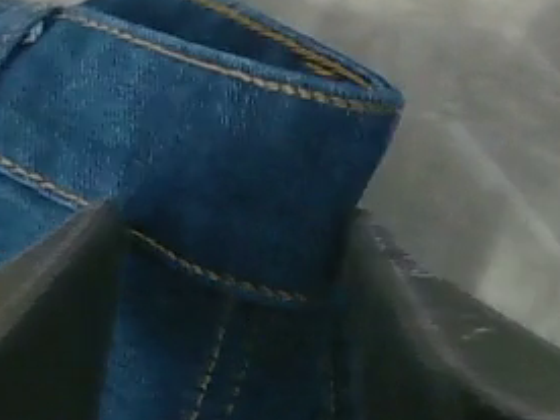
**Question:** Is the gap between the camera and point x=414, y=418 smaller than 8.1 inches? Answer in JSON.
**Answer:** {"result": true}

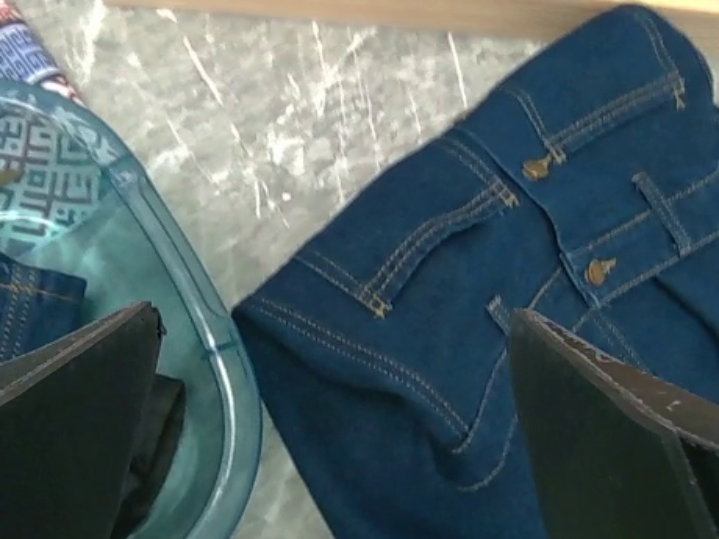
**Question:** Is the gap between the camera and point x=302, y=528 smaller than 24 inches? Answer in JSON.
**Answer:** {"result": true}

